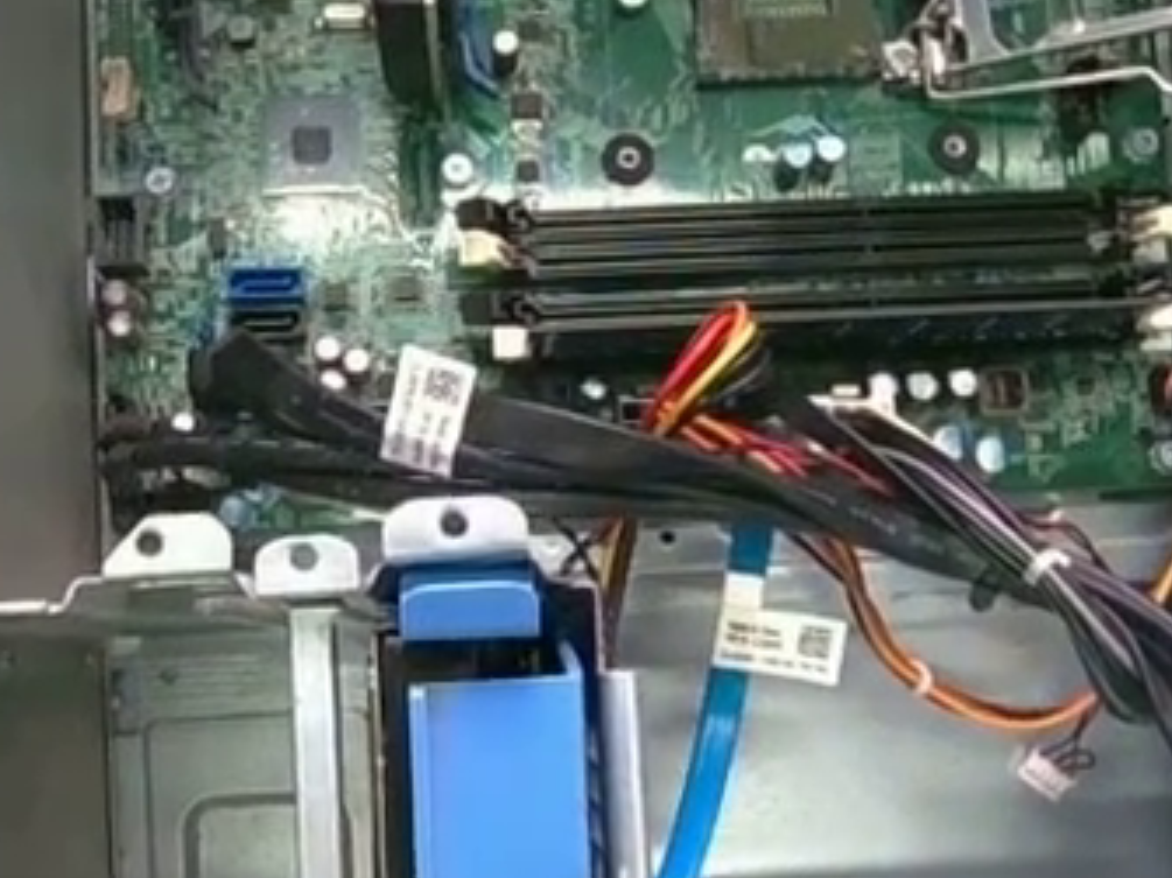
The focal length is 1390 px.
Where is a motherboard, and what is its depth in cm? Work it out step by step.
Position in the image: (512, 12)
Opposite edges: (96, 97), (1159, 97)
Span in pixels = 1159 − 96 = 1063 px
True span ≈ 24.1 cm
Distance = focal length × true span ÷ span in pixels = 1390 × 24.1 ÷ 1063 = 31.5 cm
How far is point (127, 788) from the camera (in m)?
0.314
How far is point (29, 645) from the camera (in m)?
0.253
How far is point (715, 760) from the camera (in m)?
0.266
